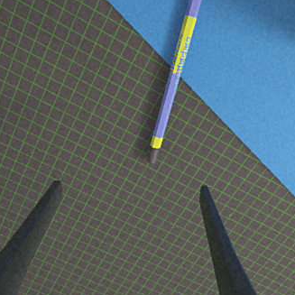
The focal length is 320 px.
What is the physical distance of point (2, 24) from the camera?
229mm

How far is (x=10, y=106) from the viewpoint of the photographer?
0.25m

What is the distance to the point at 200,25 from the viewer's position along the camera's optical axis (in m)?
0.22

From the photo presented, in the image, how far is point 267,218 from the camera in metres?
0.28

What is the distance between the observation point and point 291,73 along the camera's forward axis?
231 millimetres

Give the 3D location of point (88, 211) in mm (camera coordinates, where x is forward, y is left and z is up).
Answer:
(285, 53, -57)

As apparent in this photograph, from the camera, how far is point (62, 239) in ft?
0.98

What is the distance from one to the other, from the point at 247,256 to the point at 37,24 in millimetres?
266

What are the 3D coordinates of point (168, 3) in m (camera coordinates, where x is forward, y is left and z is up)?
(0.217, -0.014, 0.098)

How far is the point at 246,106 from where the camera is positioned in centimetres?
24.1

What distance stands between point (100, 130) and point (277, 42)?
14.7 cm

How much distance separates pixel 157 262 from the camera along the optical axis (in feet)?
1.00

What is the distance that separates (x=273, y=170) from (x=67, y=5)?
7.99 inches
